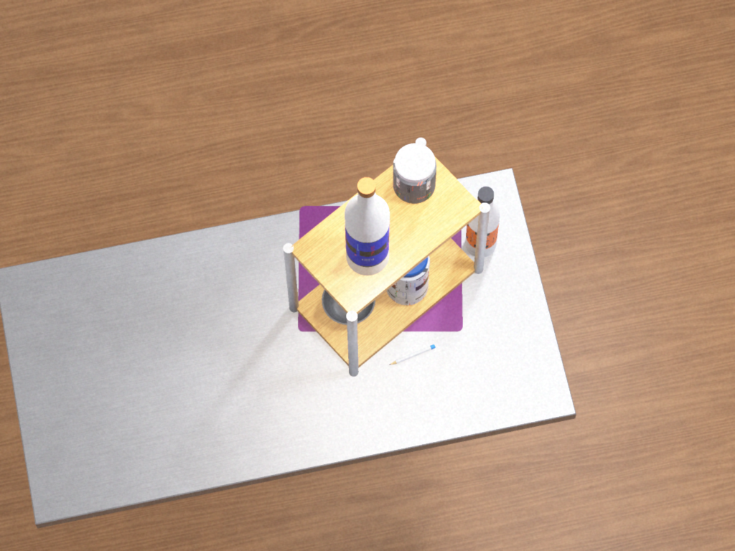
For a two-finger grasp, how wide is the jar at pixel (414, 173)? About 7 centimeters, judging by the image.
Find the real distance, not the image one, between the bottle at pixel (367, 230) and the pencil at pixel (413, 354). About 49 centimeters, straight-line.
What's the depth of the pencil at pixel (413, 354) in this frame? Maybe 428 centimeters.
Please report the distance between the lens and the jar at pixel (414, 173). 400 centimeters.
